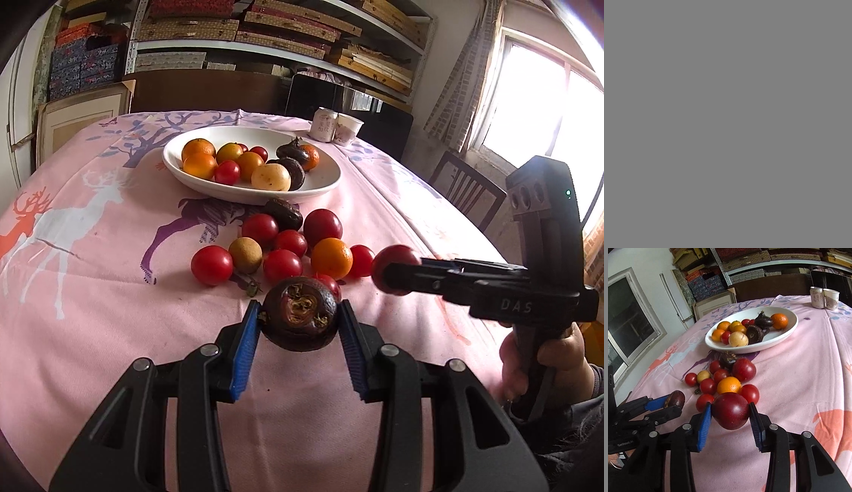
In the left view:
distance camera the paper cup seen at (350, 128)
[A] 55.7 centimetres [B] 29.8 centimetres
A
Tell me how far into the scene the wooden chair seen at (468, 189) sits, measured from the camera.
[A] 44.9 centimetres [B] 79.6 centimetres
B
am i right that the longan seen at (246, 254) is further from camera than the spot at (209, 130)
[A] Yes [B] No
B
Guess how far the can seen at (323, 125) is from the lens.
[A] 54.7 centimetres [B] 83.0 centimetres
A
